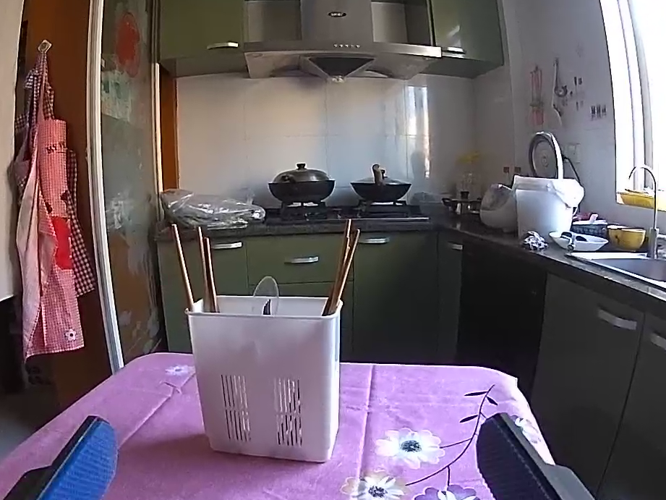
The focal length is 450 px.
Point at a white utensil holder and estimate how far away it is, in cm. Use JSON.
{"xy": [268, 372], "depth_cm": 41.0}
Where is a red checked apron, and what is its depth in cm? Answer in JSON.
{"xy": [48, 221], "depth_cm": 124.5}
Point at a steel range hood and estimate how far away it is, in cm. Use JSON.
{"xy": [337, 45], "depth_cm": 179.9}
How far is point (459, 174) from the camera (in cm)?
240.3
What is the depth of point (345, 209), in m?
2.227
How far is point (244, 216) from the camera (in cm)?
203.0
